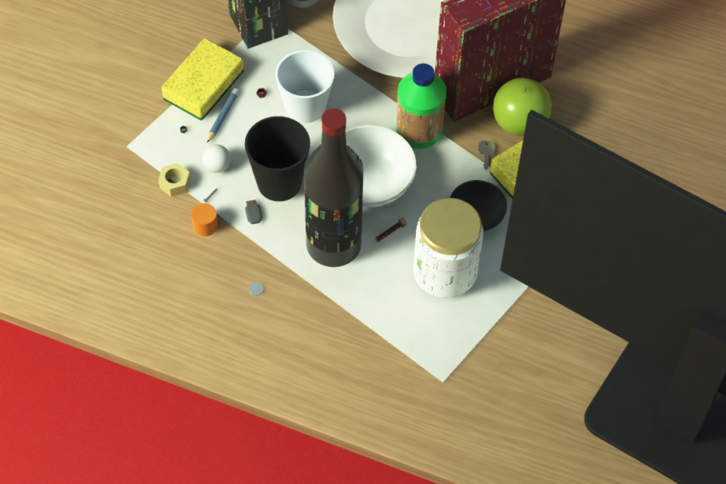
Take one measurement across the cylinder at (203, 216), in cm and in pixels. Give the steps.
Actual span ~ 4.3 cm
Endpoints: (202, 204), (206, 235)
Apparent span = sqrt((206 - 202)**2 + (235 - 204)**2) = 31 px
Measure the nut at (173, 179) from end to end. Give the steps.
Actual span ~ 4.4 cm
Endpoints: (158, 184), (189, 175)
Apparent span = sqrt((189 - 158)**2 + (184 - 175)**2) = 32 px
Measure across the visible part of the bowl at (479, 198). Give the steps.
Actual span ~ 7.5 cm
Endpoints: (463, 182), (501, 220)
Apparent span = sqrt((501 - 463)**2 + (220 - 182)**2) = 54 px
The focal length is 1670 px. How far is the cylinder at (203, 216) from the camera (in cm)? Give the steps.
Distance from the camera = focal length * actual span / apparent span = 1670 * 4.3 / 31 = 231.6 cm
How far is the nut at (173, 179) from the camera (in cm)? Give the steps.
Distance from the camera = focal length * actual span / apparent span = 1670 * 4.4 / 32 = 229.6 cm
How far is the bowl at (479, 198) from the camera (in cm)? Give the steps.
Distance from the camera = focal length * actual span / apparent span = 1670 * 7.5 / 54 = 231.9 cm
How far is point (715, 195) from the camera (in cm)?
233.8
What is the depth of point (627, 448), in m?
2.13
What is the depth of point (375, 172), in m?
2.34
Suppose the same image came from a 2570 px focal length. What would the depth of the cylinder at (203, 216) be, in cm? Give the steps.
Distance from the camera = focal length * actual span / apparent span = 2570 * 4.3 / 31 = 356.5 cm
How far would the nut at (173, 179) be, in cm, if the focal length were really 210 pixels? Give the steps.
Distance from the camera = focal length * actual span / apparent span = 210 * 4.4 / 32 = 28.9 cm
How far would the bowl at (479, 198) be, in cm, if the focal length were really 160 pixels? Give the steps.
Distance from the camera = focal length * actual span / apparent span = 160 * 7.5 / 54 = 22.2 cm
